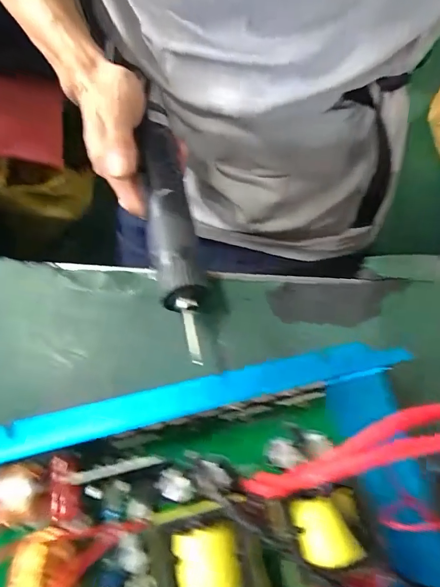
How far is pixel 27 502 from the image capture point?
18.9cm

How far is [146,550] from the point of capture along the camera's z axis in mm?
185

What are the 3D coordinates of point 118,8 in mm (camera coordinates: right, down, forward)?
(-89, -251, 339)

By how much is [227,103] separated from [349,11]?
0.375 feet

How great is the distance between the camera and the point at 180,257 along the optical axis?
0.255m

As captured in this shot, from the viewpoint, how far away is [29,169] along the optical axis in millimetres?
1069

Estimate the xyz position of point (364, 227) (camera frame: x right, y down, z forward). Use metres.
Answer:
(0.151, -0.069, 0.403)

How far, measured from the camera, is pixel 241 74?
1.049 ft

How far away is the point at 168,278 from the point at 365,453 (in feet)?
0.514

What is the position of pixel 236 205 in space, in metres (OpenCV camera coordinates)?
(0.017, -0.088, 0.387)

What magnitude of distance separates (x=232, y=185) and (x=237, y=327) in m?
0.179

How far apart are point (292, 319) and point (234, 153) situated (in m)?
0.196

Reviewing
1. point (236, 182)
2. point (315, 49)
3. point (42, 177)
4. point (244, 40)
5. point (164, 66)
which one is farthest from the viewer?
point (42, 177)

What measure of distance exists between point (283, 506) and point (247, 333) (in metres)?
0.110

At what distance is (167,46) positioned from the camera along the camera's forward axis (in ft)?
1.066

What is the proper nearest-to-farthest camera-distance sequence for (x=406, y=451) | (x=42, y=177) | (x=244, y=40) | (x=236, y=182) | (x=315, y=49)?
(x=406, y=451) → (x=315, y=49) → (x=244, y=40) → (x=236, y=182) → (x=42, y=177)

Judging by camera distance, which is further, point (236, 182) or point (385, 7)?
point (236, 182)

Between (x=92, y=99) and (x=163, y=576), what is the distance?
0.323 metres

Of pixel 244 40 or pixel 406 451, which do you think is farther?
pixel 244 40

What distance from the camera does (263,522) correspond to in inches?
7.47

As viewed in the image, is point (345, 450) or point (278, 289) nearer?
point (345, 450)

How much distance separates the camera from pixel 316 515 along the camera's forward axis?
180mm

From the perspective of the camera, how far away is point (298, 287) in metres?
0.285
